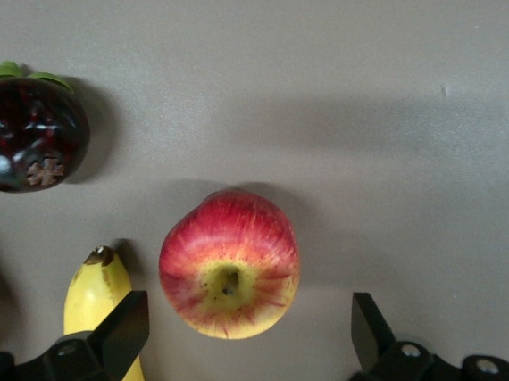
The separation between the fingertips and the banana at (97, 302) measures 9 cm.
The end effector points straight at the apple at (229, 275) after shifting 1 cm to the left and 2 cm up.
